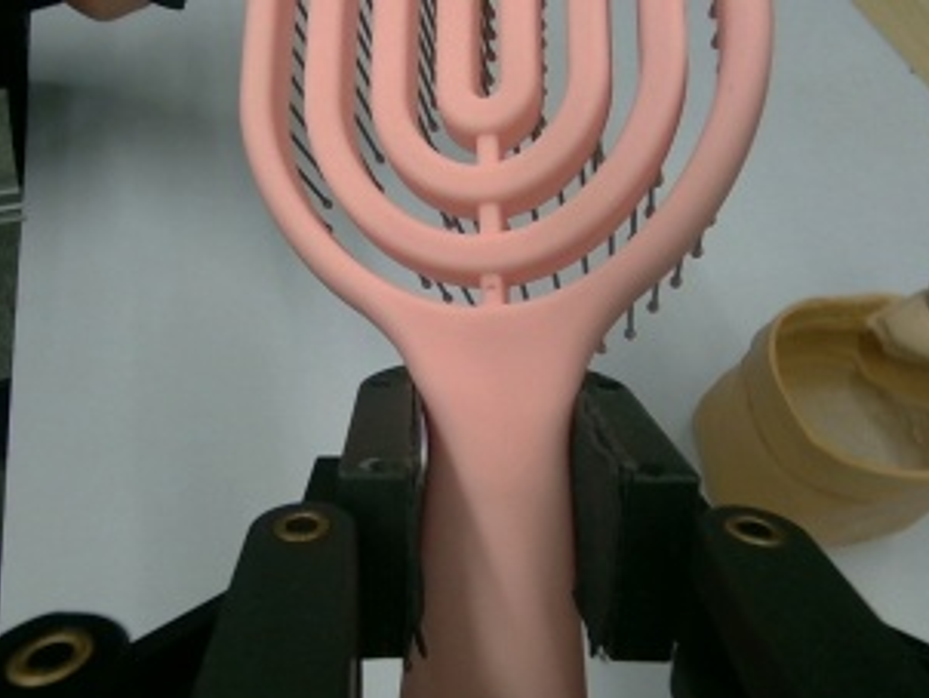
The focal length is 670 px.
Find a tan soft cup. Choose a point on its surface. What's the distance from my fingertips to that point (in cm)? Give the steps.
Where the fingertips would meet: at (473, 407), depth: about 11.2 cm
Tan soft cup: at (804, 459), depth: about 20.1 cm
Forward = object depth - fingertip depth = 20.1 - 11.2 = 8.9 cm
Right of the fingertips: about 10.7 cm
Down from the fingertips: about 2.1 cm
Total distance = sqrt(forward^2 + right^2 + down^2) = sqrt(8.9^2 + 10.7^2 + 2.1^2) = 14.1 cm
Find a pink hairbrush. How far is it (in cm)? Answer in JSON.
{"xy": [413, 69], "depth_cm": 9.5}
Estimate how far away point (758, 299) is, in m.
0.309
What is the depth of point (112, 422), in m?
0.282
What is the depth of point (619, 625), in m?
0.073
